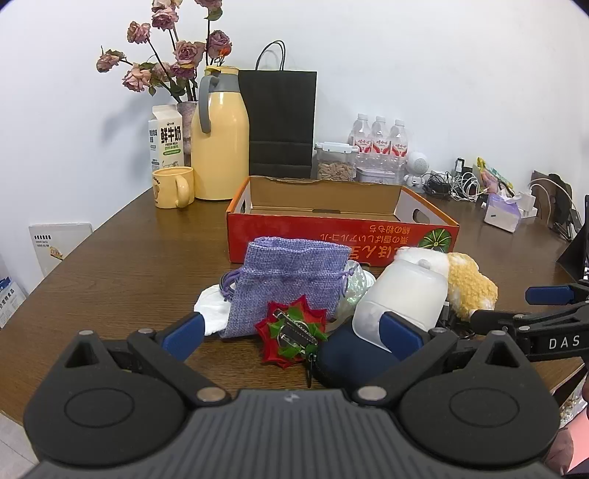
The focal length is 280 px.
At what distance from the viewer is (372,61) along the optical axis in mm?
694

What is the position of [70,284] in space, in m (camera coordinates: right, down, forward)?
(-0.302, 0.052, 0.282)

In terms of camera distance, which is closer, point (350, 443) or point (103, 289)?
point (350, 443)

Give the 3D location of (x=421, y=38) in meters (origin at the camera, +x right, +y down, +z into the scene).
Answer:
(0.431, -0.694, 0.649)

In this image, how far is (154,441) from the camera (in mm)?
39

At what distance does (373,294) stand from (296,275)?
6.2 cm

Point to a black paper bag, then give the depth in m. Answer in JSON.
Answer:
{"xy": [279, 122], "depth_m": 0.672}

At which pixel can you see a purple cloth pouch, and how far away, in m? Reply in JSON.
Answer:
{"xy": [283, 287], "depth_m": 0.209}

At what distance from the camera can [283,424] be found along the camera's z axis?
49mm

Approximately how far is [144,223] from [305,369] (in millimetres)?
420

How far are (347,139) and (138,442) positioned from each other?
2.885 feet

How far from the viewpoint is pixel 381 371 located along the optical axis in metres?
0.182

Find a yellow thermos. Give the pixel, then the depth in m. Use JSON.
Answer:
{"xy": [219, 136], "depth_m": 0.543}

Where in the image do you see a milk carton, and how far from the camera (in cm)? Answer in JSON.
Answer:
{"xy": [166, 138], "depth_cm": 59.8}

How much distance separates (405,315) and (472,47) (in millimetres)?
1080

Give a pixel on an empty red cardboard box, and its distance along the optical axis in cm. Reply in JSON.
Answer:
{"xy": [342, 236], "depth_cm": 34.4}

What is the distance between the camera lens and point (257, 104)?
0.653 meters

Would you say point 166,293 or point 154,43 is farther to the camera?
point 154,43

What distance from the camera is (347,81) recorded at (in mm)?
723

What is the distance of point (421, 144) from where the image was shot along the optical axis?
822mm

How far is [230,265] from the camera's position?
1.167ft

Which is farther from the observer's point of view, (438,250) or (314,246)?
(438,250)

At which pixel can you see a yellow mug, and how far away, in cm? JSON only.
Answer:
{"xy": [172, 187], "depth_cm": 52.6}
